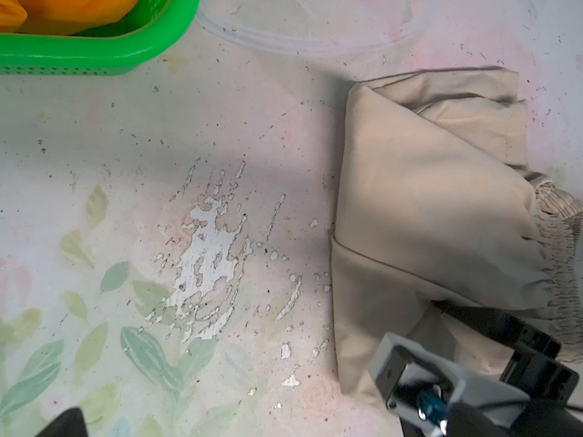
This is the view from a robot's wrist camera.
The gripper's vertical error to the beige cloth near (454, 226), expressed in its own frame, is 3.6in down.
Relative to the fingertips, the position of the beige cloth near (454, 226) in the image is higher.
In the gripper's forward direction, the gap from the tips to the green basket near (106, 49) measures 6.5in.
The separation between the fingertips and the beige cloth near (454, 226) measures 13.1in.
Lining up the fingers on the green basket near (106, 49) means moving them 3.5in left and 2.7in up.
